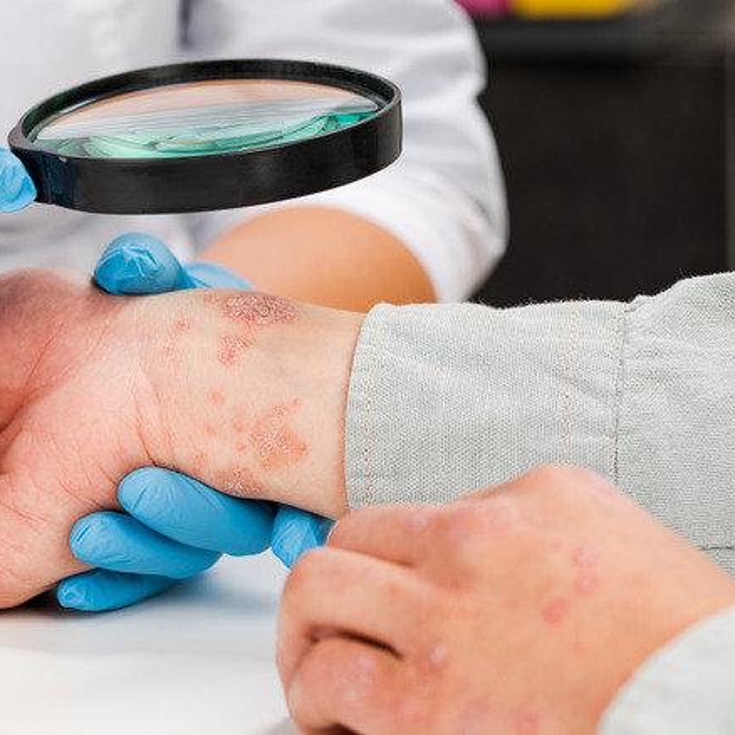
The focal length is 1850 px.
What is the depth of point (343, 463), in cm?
46.7
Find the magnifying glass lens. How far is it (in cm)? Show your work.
Pixel: (203, 119)
Edges: (29, 136), (375, 103)
Size in pixels = sqrt((375 - 29)**2 + (136 - 103)**2) = 348 px
Actual size ~ 9.0 cm
Distance from the camera = focal length * actual size / size in pixels = 1850 * 9.0 / 348 = 47.8 cm
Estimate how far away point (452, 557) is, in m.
0.38
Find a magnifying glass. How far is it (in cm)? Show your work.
Pixel: (207, 136)
Edges: (15, 153), (398, 119)
Size in pixels = sqrt((398 - 15)**2 + (153 - 119)**2) = 385 px
Actual size ~ 9.6 cm
Distance from the camera = focal length * actual size / size in pixels = 1850 * 9.6 / 385 = 46.1 cm
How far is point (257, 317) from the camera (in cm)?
49.6
